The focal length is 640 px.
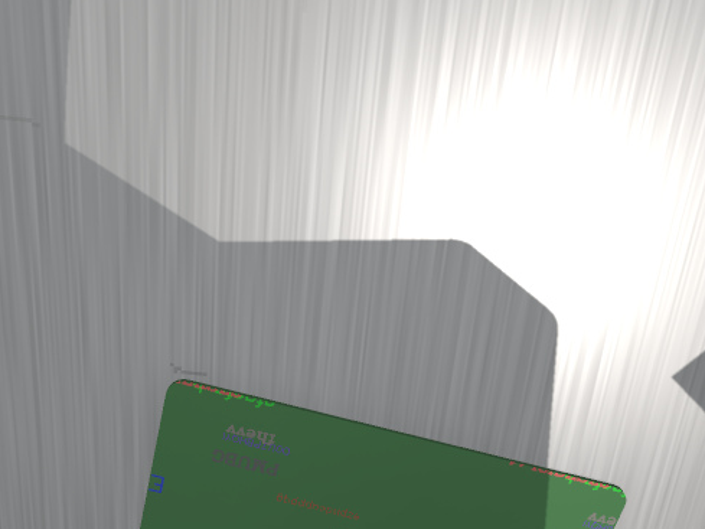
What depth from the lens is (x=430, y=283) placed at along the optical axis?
0.10 m

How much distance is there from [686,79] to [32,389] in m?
0.12

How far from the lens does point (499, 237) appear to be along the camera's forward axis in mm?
103

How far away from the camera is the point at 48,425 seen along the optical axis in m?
0.12

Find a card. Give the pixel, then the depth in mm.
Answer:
(342, 506), 117 mm

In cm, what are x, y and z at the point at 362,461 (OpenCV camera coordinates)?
(0.2, 3.6, 11.5)

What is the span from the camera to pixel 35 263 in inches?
4.20

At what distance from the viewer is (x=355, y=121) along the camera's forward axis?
9.9cm

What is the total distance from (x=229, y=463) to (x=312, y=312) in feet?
0.11

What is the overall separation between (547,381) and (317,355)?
0.04m

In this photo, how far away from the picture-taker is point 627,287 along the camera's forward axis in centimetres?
10.5

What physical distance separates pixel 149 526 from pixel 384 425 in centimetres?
4.9

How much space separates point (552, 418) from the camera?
0.11m

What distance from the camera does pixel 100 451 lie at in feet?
0.38

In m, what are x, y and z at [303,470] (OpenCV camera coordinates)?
(-0.009, 0.038, 0.115)
